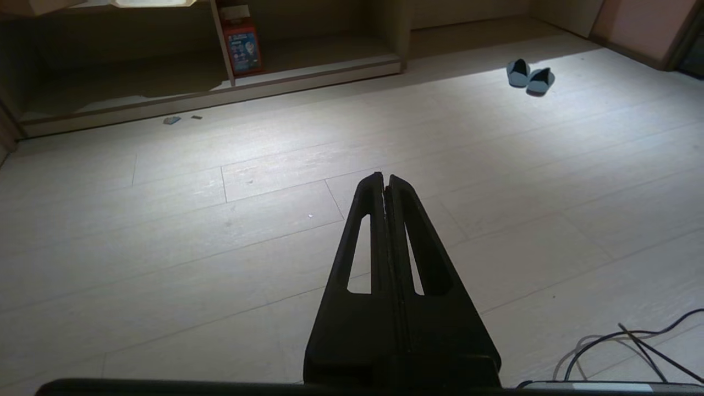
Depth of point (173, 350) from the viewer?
about 76.8 cm

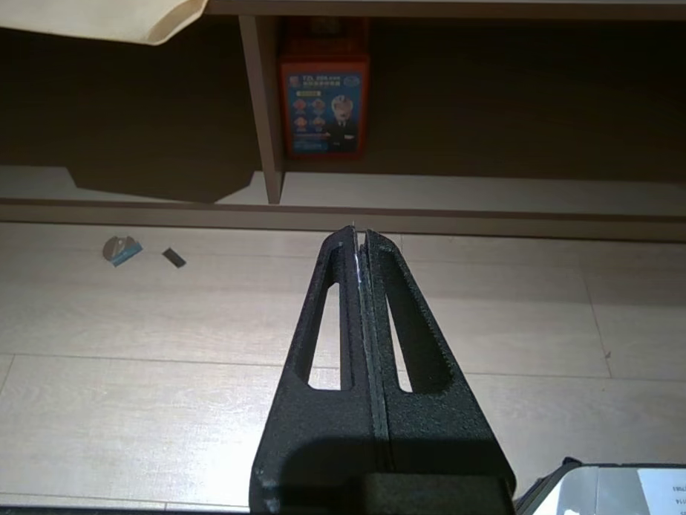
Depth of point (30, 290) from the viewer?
about 78.9 cm

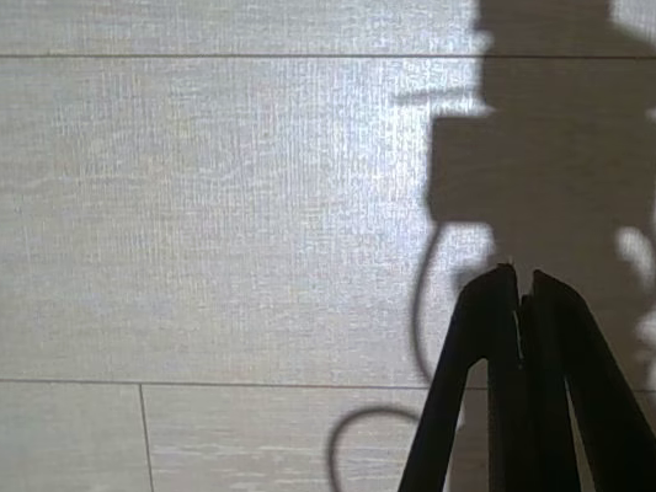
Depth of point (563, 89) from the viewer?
about 44.5 cm

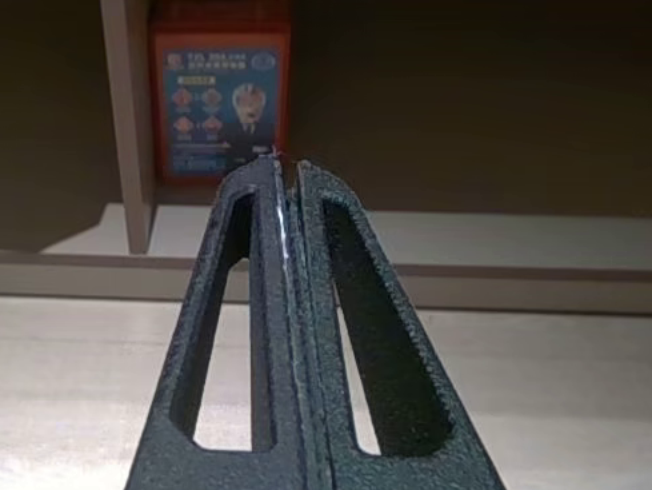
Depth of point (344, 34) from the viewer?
about 114.7 cm

